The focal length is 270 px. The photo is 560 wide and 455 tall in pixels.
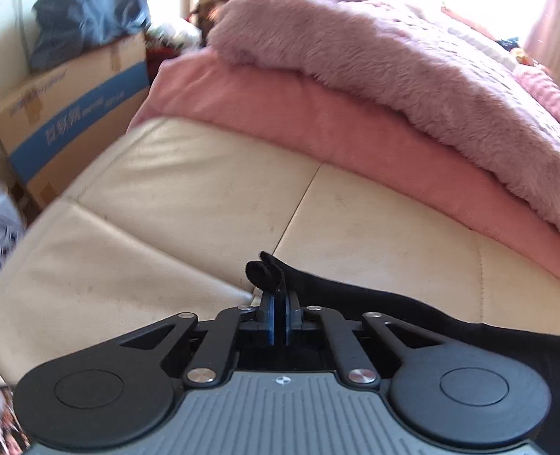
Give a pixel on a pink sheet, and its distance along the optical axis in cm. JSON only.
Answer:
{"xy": [300, 112], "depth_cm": 30.8}

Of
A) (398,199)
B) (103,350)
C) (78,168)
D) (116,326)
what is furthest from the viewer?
(78,168)

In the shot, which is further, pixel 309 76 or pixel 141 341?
pixel 309 76

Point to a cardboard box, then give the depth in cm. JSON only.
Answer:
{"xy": [69, 108], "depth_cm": 66.0}

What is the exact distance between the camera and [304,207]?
25.8 cm

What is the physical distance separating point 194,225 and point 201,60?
0.982 feet

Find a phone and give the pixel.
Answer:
[3,422]

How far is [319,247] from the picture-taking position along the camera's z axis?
0.23 meters

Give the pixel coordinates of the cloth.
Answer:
[446, 318]

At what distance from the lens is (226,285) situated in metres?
0.20

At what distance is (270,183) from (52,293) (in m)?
0.24

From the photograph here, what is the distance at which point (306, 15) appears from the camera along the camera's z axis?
0.26 m

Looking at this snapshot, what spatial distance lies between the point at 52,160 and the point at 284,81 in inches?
31.68

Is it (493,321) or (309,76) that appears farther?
(309,76)

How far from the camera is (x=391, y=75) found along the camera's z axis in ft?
0.85

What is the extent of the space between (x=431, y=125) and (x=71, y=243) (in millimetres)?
408

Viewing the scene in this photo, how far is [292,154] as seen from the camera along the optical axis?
304 mm

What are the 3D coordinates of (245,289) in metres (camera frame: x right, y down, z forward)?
(-0.026, 0.047, 0.203)

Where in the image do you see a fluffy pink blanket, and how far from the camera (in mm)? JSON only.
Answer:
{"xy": [409, 71], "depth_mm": 250}

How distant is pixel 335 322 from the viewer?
0.300 ft

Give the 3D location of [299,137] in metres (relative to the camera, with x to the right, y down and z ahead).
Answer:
(0.022, -0.104, 0.302)

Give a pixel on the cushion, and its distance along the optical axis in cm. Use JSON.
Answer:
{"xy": [172, 214], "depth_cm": 23.5}

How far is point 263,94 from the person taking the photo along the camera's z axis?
32.5cm
